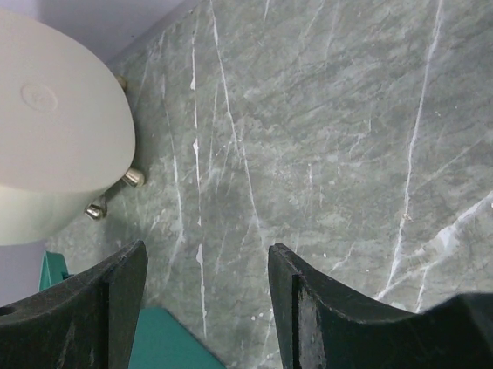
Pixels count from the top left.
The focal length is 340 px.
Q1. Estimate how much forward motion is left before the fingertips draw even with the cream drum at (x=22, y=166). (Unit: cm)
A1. 15.6 centimeters forward.

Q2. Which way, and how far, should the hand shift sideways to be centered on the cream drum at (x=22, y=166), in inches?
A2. 7.4 inches left.

